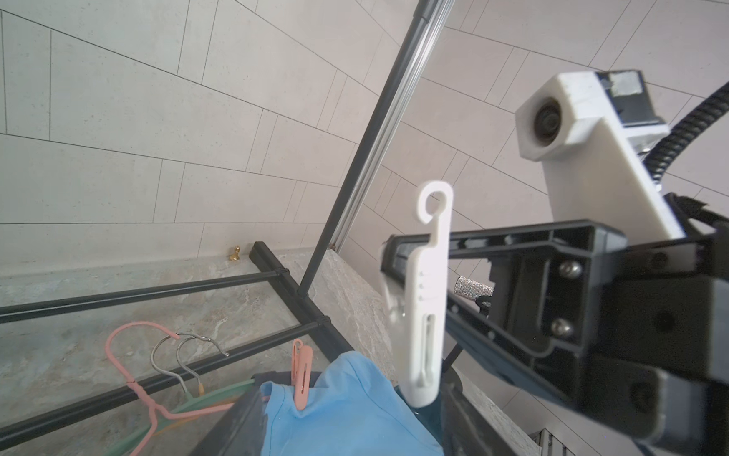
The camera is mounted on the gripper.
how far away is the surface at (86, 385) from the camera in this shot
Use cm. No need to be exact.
approx. 31cm
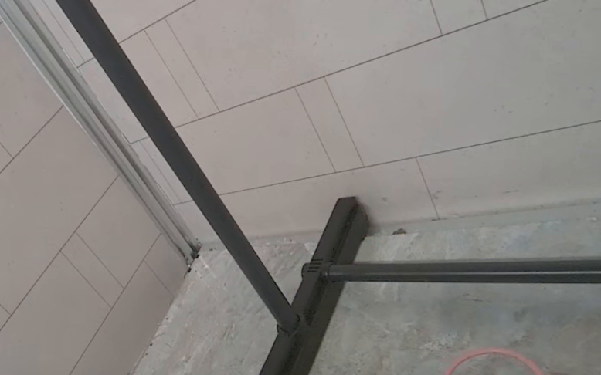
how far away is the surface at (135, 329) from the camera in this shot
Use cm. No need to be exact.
approx. 75cm
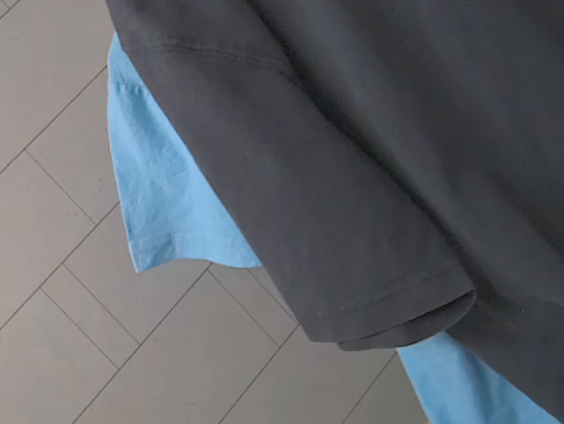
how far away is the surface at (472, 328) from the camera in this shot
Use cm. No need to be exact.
approx. 42cm
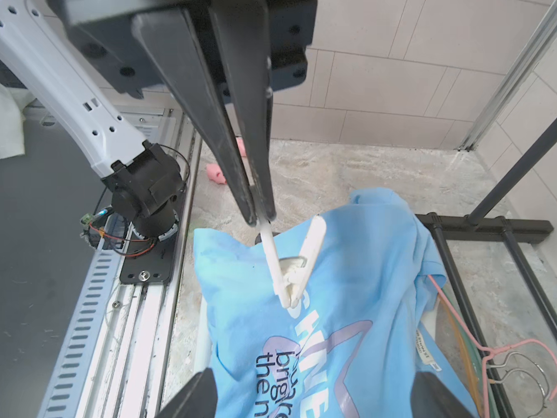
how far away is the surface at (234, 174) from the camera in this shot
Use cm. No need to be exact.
approx. 13cm
